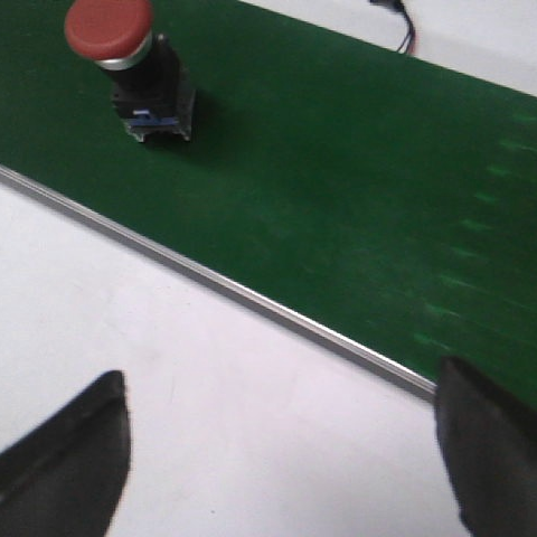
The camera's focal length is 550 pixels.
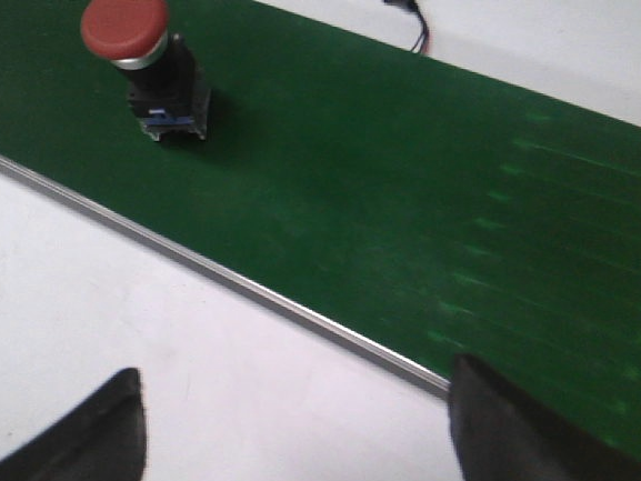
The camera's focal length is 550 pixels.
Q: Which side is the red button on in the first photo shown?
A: Left
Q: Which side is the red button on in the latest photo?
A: Left
